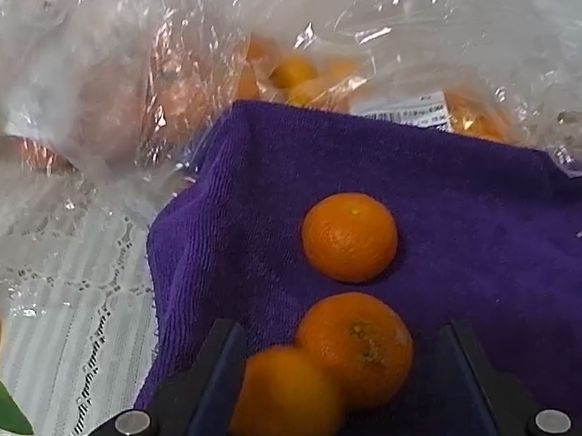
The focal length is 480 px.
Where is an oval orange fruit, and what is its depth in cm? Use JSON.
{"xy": [356, 337], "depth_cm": 15.0}
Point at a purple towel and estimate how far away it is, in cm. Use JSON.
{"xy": [553, 264], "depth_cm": 23.8}
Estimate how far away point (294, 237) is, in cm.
21.3
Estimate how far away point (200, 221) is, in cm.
17.4
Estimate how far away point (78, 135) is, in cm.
21.3
